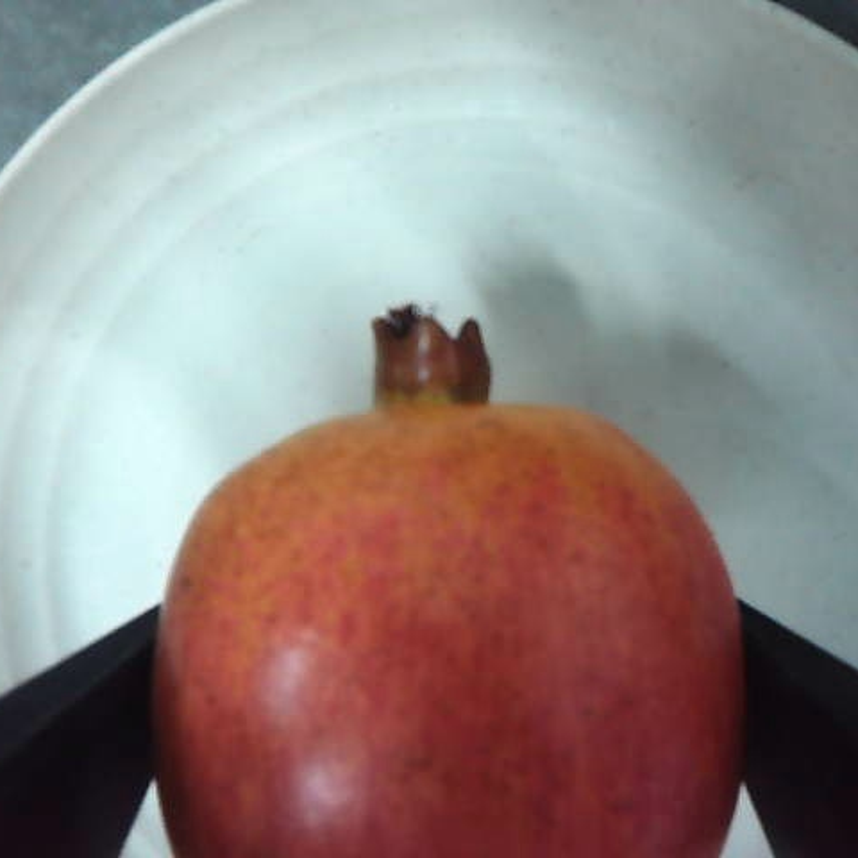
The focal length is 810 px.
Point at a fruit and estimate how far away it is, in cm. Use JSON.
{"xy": [451, 624], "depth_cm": 7.9}
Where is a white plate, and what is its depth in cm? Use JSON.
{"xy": [712, 236], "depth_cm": 13.4}
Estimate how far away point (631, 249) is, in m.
0.137
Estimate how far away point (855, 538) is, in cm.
13.3
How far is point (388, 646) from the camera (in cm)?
7.8
